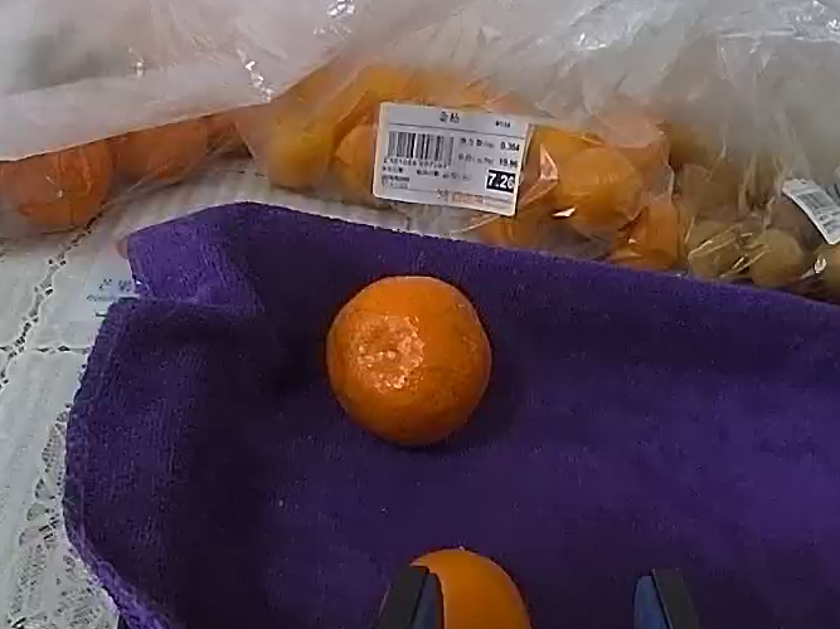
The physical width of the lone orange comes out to 42 millimeters.
